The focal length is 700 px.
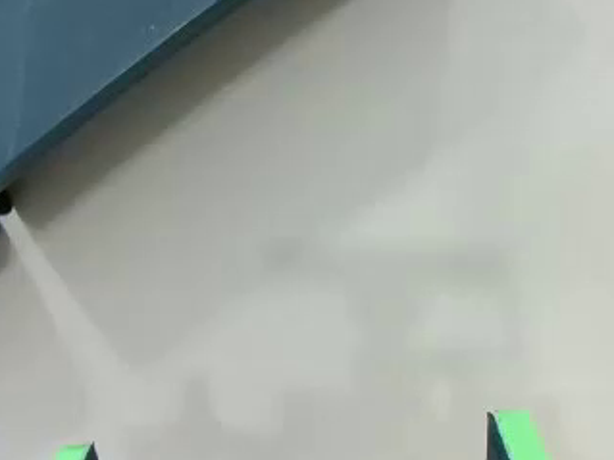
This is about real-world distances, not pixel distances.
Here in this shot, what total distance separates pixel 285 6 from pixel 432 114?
0.07m

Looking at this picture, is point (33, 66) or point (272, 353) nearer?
point (33, 66)

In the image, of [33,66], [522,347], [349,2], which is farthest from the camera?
[349,2]

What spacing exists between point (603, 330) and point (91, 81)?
19.1cm

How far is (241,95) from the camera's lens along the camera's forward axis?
260 mm

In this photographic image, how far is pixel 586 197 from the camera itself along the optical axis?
23.9 centimetres

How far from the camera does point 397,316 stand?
24.3cm

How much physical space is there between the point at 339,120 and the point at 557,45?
0.290ft

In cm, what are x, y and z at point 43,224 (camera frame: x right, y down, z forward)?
(-10.5, -0.3, 26.4)

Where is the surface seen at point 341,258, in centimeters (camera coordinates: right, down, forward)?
(1.2, 1.0, 24.8)

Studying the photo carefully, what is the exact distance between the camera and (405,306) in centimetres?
24.3

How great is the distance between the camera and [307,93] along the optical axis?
0.26 meters

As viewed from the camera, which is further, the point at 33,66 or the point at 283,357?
the point at 283,357

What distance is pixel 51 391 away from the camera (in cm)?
25.6

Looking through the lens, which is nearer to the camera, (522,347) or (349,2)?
(522,347)

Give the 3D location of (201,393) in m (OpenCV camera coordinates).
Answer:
(-0.039, 0.060, 0.248)

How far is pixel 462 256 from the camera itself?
0.24 metres

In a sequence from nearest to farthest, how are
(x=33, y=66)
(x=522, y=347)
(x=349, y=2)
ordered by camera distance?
(x=33, y=66) < (x=522, y=347) < (x=349, y=2)

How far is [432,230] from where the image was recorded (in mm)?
245

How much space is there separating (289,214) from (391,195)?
0.04 m

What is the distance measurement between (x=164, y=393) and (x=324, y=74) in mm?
133

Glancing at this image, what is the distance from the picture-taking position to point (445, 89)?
0.25 m

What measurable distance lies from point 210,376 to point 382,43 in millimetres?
139
